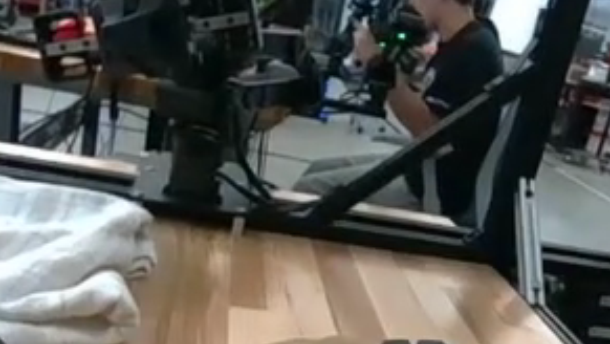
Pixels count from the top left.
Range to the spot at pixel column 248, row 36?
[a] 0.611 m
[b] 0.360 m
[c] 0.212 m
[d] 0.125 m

a

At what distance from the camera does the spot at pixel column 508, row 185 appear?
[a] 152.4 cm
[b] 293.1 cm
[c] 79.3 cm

c

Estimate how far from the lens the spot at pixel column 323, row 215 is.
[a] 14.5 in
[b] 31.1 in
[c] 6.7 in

b

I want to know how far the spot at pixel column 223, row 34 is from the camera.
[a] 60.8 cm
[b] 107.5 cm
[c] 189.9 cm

a

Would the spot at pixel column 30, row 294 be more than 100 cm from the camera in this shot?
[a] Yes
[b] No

b

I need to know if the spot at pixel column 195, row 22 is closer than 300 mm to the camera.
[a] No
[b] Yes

a

